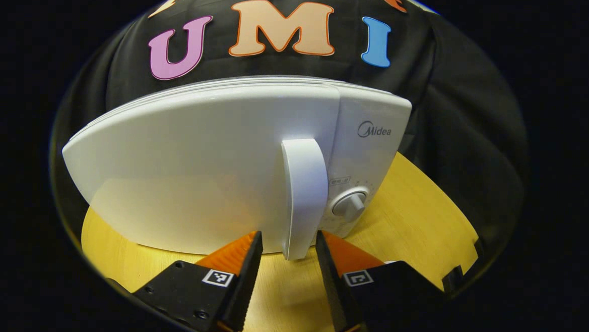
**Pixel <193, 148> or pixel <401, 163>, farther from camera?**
pixel <401, 163>

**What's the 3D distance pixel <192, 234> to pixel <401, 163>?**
0.54 metres

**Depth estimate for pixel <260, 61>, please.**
0.40 metres

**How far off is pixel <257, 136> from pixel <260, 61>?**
0.48 metres

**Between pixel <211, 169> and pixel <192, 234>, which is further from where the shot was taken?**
pixel <192, 234>

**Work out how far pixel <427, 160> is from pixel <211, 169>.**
0.95 metres

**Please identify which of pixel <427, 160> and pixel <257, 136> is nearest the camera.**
pixel <257, 136>

